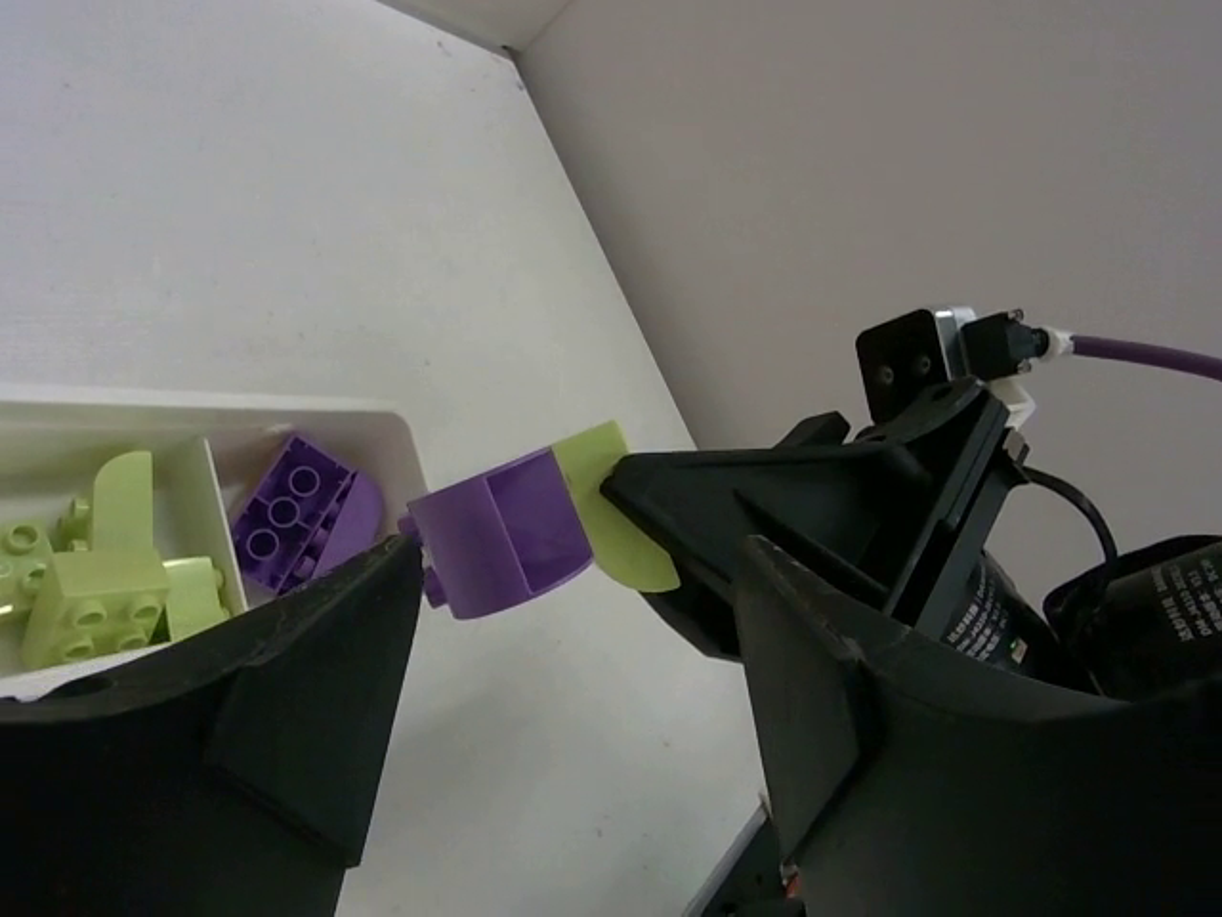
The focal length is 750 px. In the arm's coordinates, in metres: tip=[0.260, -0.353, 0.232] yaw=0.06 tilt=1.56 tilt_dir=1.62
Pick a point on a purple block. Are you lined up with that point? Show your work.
Purple block: at (501, 545)
Going straight down, the gripper lands at: (155, 777)
Gap right in the image ≈ 0.001 m
Gap up in the image ≈ 0.014 m
Image right, in the arm's axes = (cos(yaw), sin(yaw)) = (cos(0.06), sin(0.06)) = (0.998, 0.060)
Image up, in the arm's axes = (-sin(yaw), cos(yaw)) = (-0.060, 0.998)
Move = gap right × image right + gap up × image up = 0.001 × (0.998, 0.060) + 0.014 × (-0.060, 0.998) = (0.000, 0.014) m
Goal = tip + move = (0.260, -0.353) + (0.000, 0.014) = (0.260, -0.339) m
Length of the move = √(0.000² + 0.014²) = 0.014 m
Lined up (within 0.02 m)? 0.014 < 0.02, so yes
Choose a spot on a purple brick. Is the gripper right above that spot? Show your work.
Purple brick: at (296, 512)
Going straight down, the gripper lands at: (155, 777)
Gap right in the image ≈ 0.010 m
Gap up in the image ≈ 0.107 m
Image right, in the arm's axes = (cos(yaw), sin(yaw)) = (cos(0.06), sin(0.06)) = (0.998, 0.060)
Image up, in the arm's axes = (-sin(yaw), cos(yaw)) = (-0.060, 0.998)
Move = gap right × image right + gap up × image up = 0.010 × (0.998, 0.060) + 0.107 × (-0.060, 0.998) = (0.004, 0.107) m
Goal = tip + move = (0.260, -0.353) + (0.004, 0.107) = (0.264, -0.246) m
Length of the move = √(0.004² + 0.107²) = 0.107 m
Lined up (within 0.02 m)? 0.107 ≥ 0.02, so no
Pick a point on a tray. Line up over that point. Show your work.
Tray: at (285, 411)
Going straight down, the gripper lands at: (155, 777)
Gap right in the image ≈ -0.017 m (as if seen from straight overhead; perspective puts the point's pixel right of the landing spot)
Gap up in the image ≈ 0.129 m
Image right, in the arm's axes = (cos(yaw), sin(yaw)) = (cos(0.06), sin(0.06)) = (0.998, 0.060)
Image up, in the arm's axes = (-sin(yaw), cos(yaw)) = (-0.060, 0.998)
Move = gap right × image right + gap up × image up = -0.017 × (0.998, 0.060) + 0.129 × (-0.060, 0.998) = (-0.025, 0.128) m
Goal = tip + move = (0.260, -0.353) + (-0.025, 0.128) = (0.235, -0.225) m
Length of the move = √((-0.025)² + 0.128²) = 0.130 m
Lined up already (within 0.02 m)? 0.130 ≥ 0.02, so no
